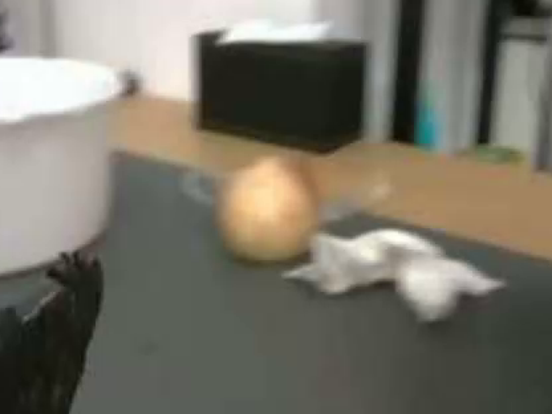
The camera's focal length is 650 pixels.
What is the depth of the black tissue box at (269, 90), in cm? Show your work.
Physical size ≈ 22.6 cm
Opposite edges: (197, 85), (362, 98)
Size in the image = √((362 − 197)² + (98 − 85)²) = 166 px
Distance from the camera = focal length × physical size / size in the image = 650 × 22.6 / 166 = 88.5 cm
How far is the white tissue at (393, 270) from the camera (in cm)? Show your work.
Physical size ≈ 13.1 cm
Opposite edges: (311, 247), (482, 295)
Size in the image = √((482 − 311)² + (295 − 247)²) = 178 px
Distance from the camera = focal length × physical size / size in the image = 650 × 13.1 / 178 = 47.8 cm
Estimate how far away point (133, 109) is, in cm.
101.0
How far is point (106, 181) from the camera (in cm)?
53.3
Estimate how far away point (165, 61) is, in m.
1.108
